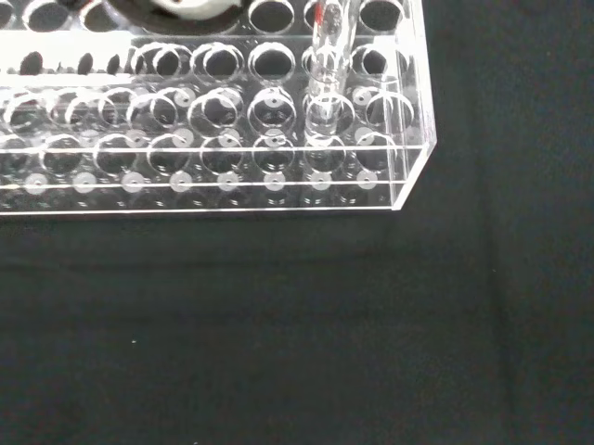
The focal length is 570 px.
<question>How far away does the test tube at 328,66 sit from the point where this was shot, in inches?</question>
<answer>Roughly 9.0 in.</answer>
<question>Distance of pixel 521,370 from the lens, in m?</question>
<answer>Roughly 0.269 m.</answer>
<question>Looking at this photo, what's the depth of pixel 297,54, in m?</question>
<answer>Roughly 0.247 m.</answer>
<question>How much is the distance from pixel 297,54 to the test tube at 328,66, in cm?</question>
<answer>Roughly 2.4 cm.</answer>
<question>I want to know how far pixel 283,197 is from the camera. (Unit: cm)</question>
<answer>Roughly 29.0 cm.</answer>
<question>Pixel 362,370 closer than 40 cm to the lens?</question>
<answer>Yep.</answer>
